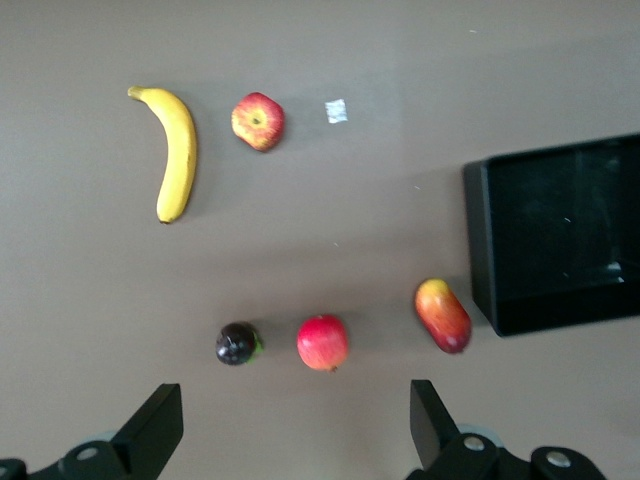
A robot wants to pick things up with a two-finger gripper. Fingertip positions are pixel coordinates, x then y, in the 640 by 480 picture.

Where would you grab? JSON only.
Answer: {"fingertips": [[293, 341], [353, 340]]}

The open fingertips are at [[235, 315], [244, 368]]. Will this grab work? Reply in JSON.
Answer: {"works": true}

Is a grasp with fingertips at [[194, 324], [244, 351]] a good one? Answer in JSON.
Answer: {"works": false, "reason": "finger_hits_object"}

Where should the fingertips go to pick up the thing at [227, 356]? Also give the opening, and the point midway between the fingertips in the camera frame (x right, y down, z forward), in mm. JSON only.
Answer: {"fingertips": [[213, 331], [263, 352]], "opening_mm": 82, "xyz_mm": [-128, 149, 590]}

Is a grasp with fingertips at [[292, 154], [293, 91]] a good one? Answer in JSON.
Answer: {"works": false, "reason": "slips"}

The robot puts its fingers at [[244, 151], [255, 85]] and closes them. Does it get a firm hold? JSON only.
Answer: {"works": true}

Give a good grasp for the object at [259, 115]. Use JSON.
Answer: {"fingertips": [[243, 148], [277, 95]]}

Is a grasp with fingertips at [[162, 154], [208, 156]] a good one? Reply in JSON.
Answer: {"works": true}

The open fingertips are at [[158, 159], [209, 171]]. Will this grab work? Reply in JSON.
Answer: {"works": true}

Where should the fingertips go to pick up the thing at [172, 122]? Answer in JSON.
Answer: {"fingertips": [[165, 156], [205, 149]]}

